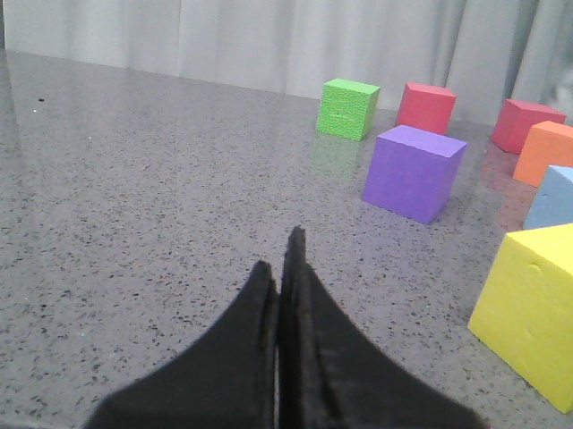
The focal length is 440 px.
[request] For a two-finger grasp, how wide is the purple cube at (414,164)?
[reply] 7.2 cm.
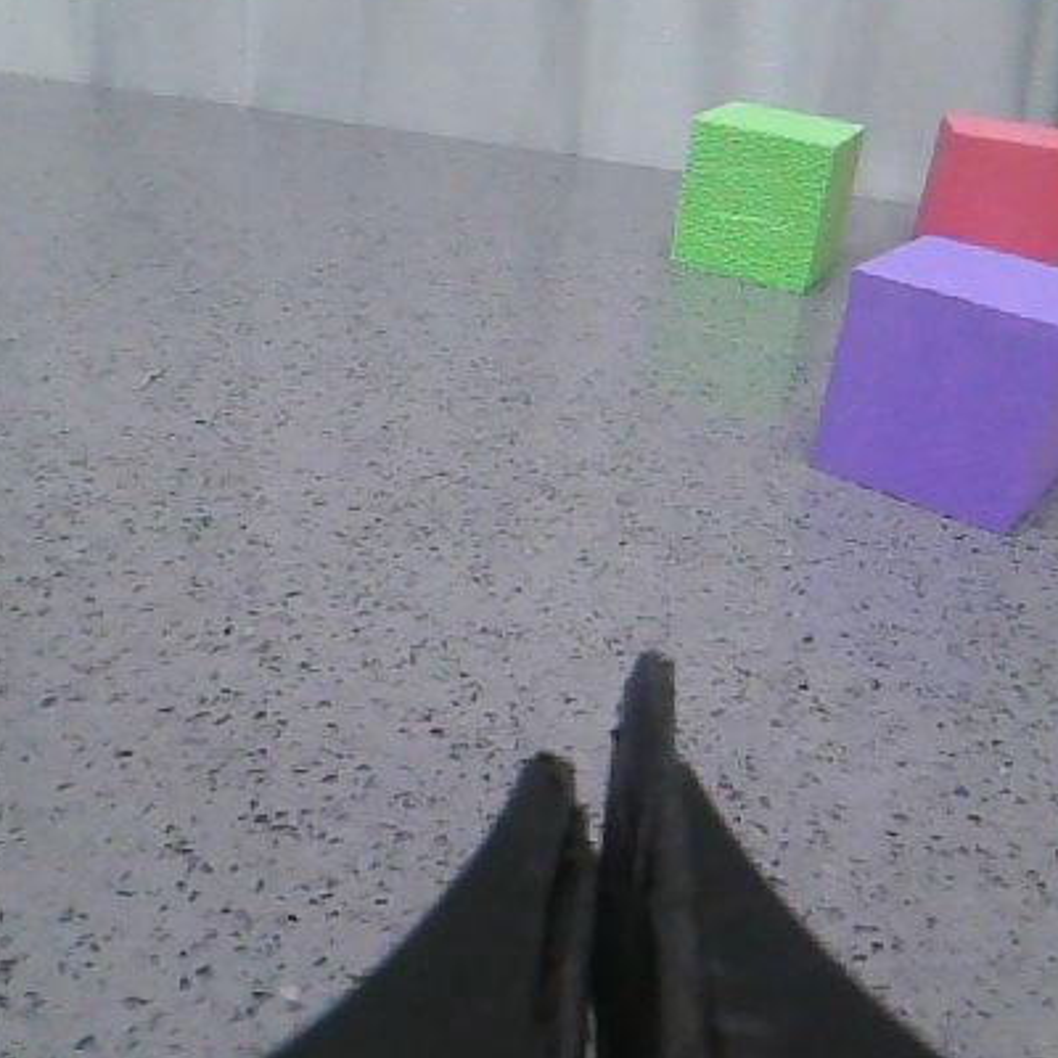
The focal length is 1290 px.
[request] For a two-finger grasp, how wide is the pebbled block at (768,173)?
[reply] 6.8 cm.
